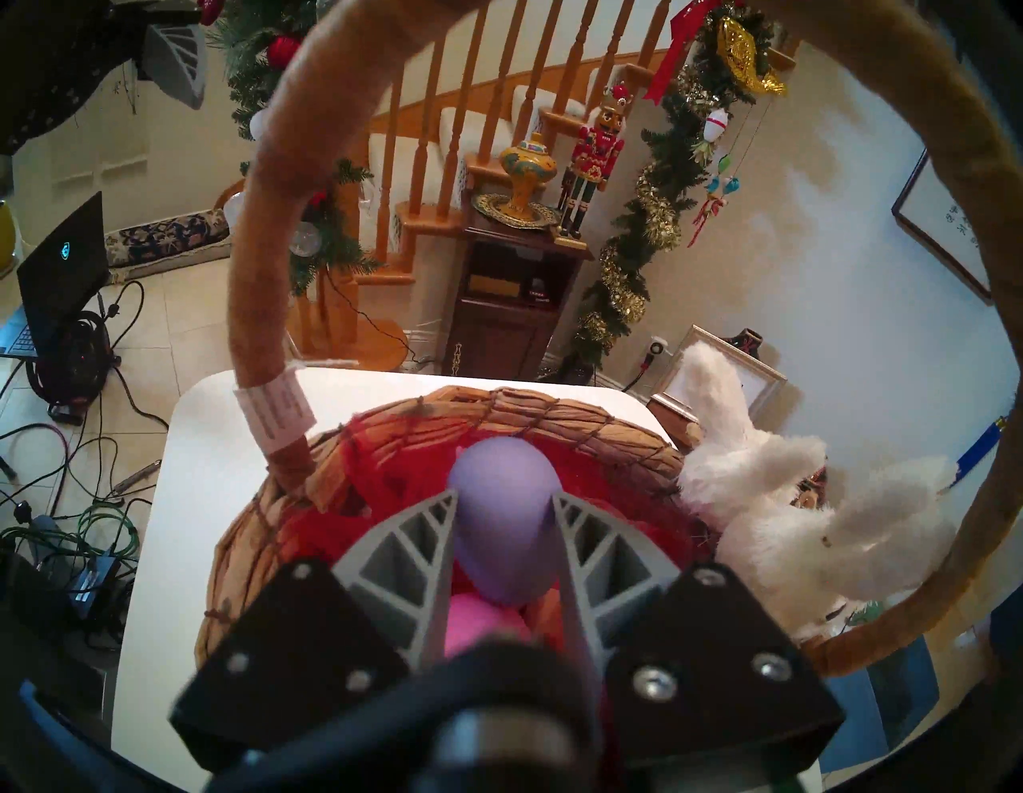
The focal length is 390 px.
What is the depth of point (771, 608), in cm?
12.6
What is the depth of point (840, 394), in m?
1.016
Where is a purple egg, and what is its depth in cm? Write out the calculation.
Position in the image: (501, 531)
Edges: (498, 603), (506, 437)
Apparent size = sqrt((506 - 498)^2 + (603 - 437)^2) = 166 px
Physical size ≈ 5.2 cm
Distance from the camera = focal length * physical size / apparent size = 390 * 5.2 / 166 = 12.2 cm
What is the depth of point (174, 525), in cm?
22.1
